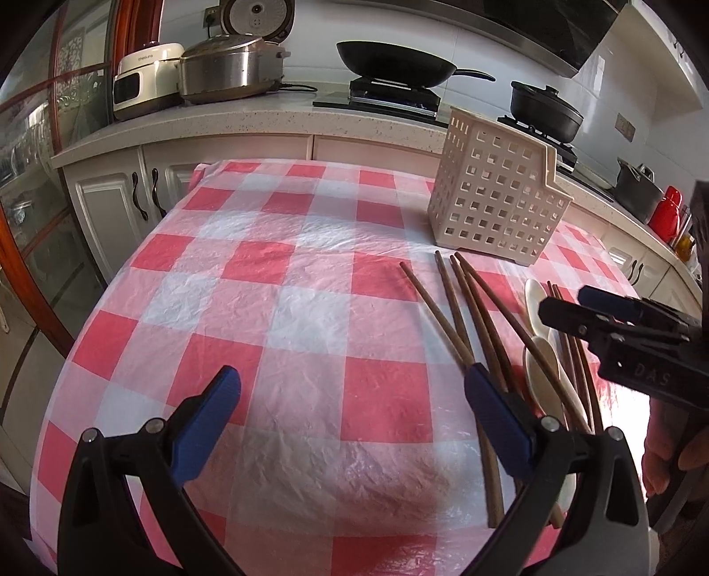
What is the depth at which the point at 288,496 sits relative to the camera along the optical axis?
0.365 ft

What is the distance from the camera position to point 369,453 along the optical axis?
0.441ft

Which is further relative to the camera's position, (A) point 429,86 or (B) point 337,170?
(A) point 429,86

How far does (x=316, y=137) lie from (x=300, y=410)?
41.8 cm

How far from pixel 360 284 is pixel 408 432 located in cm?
12.6

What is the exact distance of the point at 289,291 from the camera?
21.4 cm

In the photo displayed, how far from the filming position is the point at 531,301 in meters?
0.225

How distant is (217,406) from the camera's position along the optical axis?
9.0cm

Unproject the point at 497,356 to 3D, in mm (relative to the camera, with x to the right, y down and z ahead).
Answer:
(114, 52, 191)

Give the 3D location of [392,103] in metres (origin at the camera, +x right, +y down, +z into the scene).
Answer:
(0.089, -0.430, 0.514)

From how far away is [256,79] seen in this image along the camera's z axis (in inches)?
20.10

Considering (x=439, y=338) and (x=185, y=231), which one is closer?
(x=439, y=338)

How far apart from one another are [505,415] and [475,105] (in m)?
1.093

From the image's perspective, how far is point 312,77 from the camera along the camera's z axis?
29.20 inches

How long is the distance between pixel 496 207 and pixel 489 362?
6.21 inches

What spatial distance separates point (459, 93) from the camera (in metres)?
0.750

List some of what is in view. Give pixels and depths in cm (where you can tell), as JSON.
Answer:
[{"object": "wok", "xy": [395, 58], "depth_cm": 42.4}, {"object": "basket", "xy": [496, 208], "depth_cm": 24.5}, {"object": "chopsticks", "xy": [477, 320], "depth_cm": 21.4}, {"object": "pot", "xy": [545, 111], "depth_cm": 46.6}, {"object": "kitchen counter", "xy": [266, 120], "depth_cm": 36.3}, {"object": "rice cooker", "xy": [231, 67]}]

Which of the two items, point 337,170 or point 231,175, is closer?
point 231,175
